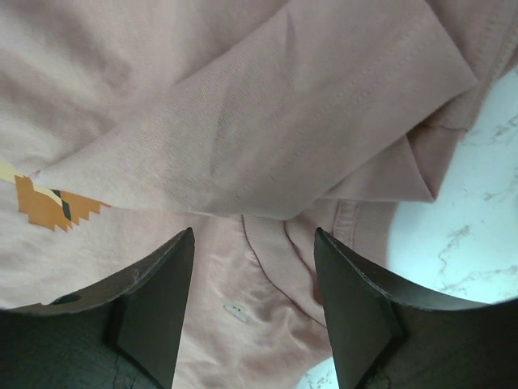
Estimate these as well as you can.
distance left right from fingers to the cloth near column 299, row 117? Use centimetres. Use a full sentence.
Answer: The sideways correction needed to align the end effector with the cloth near column 299, row 117 is 1.8 centimetres to the right.
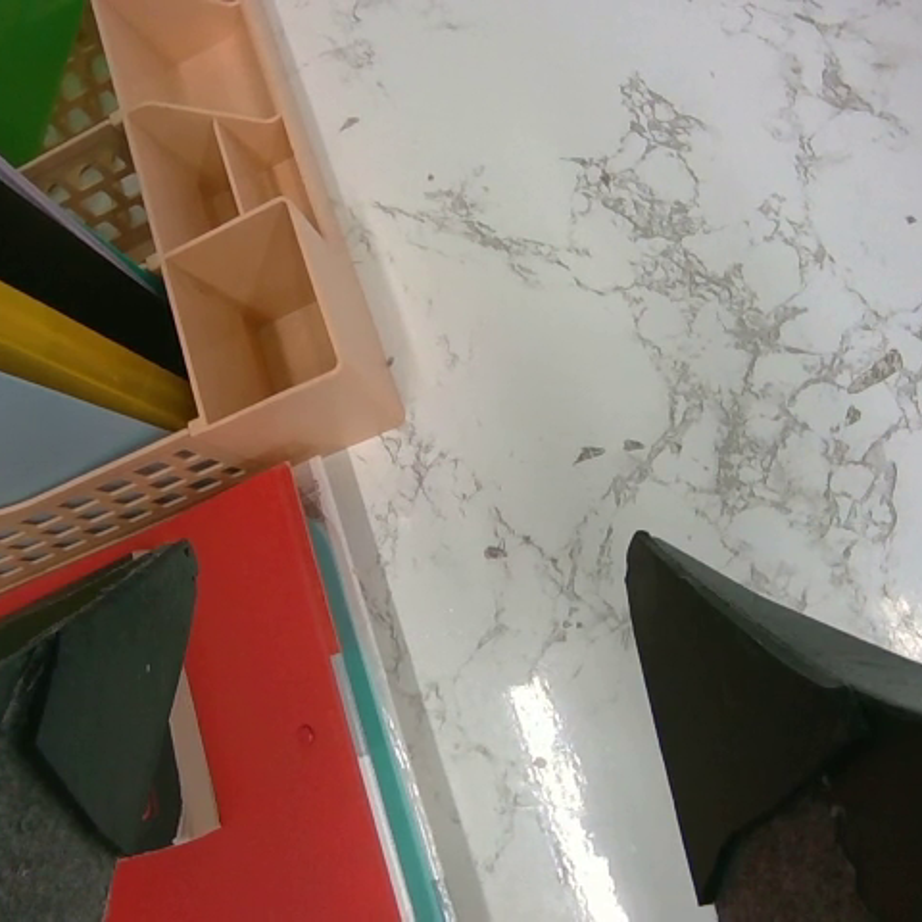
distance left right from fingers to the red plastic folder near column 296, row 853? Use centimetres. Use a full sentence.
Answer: The sideways correction needed to align the end effector with the red plastic folder near column 296, row 853 is 4.8 centimetres to the left.
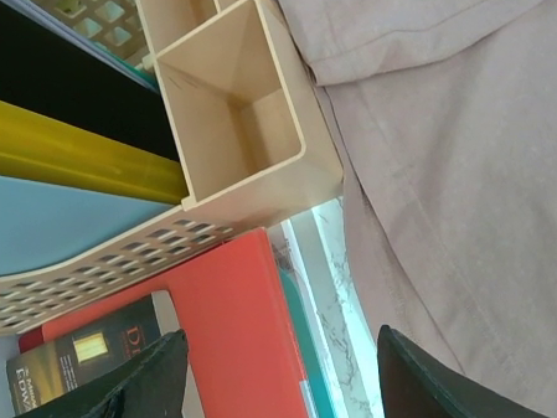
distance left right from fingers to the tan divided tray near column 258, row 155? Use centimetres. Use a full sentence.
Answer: The sideways correction needed to align the end effector with the tan divided tray near column 258, row 155 is 1.6 centimetres to the left.
